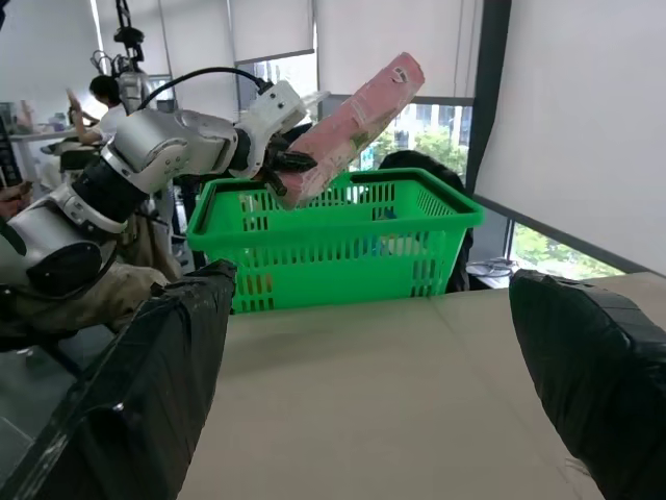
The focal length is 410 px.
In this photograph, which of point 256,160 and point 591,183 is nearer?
point 256,160

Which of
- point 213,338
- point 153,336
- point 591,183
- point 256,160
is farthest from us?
point 591,183

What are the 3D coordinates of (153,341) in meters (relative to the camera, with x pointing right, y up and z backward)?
(-0.027, -0.014, -0.063)

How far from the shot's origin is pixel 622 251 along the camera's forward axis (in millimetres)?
786

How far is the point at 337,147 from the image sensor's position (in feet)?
1.784

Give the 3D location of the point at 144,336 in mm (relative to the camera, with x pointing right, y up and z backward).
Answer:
(-29, -14, -64)

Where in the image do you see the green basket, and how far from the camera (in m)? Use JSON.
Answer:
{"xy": [343, 251], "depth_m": 0.536}

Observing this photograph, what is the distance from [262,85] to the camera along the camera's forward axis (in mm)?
449

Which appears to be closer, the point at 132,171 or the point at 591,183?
the point at 132,171

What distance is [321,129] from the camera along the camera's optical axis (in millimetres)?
540

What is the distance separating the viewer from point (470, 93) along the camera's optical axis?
3.508 feet

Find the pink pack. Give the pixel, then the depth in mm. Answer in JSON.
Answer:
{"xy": [349, 124], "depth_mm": 549}

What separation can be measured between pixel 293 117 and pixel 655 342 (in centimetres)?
43.5

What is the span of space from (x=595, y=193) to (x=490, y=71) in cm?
40.7

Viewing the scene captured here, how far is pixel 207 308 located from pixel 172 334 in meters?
0.014

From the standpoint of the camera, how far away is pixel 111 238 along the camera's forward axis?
1.256 feet

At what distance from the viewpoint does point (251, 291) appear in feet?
1.816

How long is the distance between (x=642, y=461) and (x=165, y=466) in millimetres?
73

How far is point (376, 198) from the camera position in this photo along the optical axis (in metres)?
0.772
